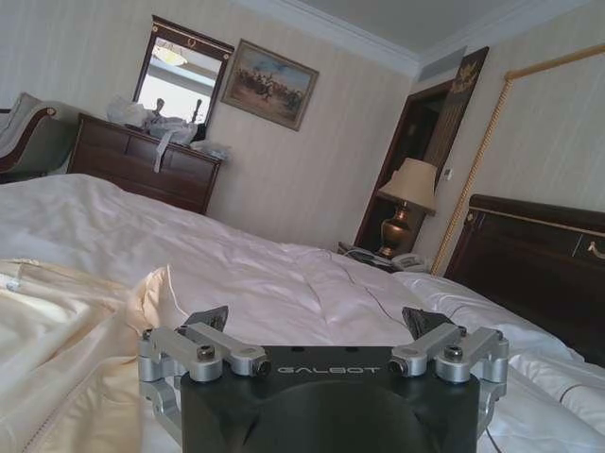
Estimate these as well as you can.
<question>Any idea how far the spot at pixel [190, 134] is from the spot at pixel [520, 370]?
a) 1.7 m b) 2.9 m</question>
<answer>b)</answer>
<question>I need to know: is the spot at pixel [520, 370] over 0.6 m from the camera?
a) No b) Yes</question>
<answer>b)</answer>
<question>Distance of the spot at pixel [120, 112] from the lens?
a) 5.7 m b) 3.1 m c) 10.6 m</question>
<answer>b)</answer>
